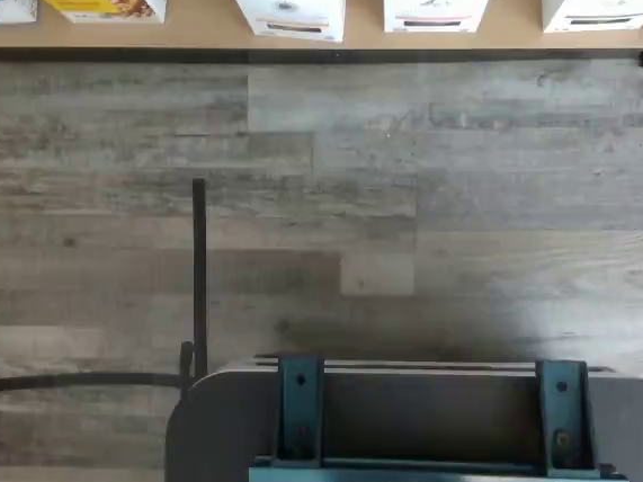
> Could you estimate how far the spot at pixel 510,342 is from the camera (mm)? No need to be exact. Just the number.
949
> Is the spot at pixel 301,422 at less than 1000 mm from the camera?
Yes.
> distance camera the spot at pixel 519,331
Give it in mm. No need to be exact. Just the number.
948
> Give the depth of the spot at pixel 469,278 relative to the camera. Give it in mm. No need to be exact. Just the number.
957
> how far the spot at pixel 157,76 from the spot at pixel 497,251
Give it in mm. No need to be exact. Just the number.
557
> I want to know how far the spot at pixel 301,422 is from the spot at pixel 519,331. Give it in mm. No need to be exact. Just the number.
451
